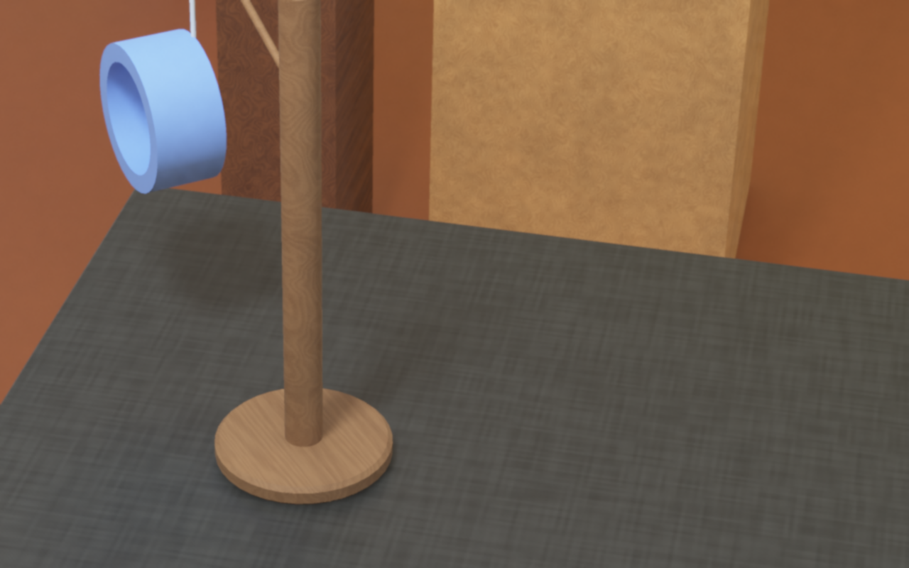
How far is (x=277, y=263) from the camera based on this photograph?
177.5 cm

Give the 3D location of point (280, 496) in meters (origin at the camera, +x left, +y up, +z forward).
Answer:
(0.110, -0.134, 1.527)

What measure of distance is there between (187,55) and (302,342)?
205mm

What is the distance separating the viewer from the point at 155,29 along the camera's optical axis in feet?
11.74

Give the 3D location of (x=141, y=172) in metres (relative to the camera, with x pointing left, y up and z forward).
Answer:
(0.207, 0.074, 1.601)

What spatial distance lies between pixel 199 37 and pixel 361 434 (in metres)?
2.06

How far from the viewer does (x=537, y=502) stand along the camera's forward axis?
1.54m

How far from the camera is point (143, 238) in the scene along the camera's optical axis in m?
1.80

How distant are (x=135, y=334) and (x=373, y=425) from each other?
20.9cm

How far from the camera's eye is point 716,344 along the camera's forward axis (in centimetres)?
169.8

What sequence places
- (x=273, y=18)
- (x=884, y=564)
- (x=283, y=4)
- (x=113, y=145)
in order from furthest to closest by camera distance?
(x=273, y=18), (x=113, y=145), (x=884, y=564), (x=283, y=4)

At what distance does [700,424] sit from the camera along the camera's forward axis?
5.303 feet

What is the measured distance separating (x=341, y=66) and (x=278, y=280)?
39.52 inches

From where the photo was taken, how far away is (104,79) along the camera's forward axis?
1611 mm

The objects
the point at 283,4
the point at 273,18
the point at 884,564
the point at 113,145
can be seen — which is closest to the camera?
the point at 283,4

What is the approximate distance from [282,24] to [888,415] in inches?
20.19

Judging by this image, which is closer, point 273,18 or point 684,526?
point 684,526

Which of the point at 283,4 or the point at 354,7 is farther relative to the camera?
the point at 354,7

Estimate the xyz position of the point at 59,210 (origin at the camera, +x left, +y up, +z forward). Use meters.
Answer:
(0.512, 0.095, 3.133)

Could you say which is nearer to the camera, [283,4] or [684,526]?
[283,4]

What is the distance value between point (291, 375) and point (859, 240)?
5.613 ft

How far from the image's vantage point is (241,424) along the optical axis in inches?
62.21

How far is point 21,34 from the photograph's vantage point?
139.90 inches
